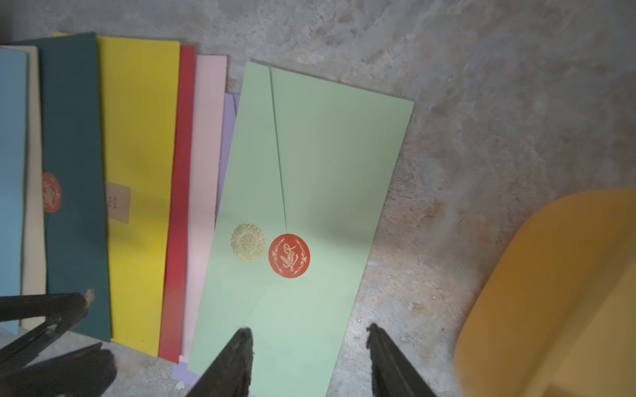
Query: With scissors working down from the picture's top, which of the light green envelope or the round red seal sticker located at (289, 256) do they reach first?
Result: the light green envelope
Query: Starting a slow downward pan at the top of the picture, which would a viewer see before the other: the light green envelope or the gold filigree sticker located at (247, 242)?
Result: the light green envelope
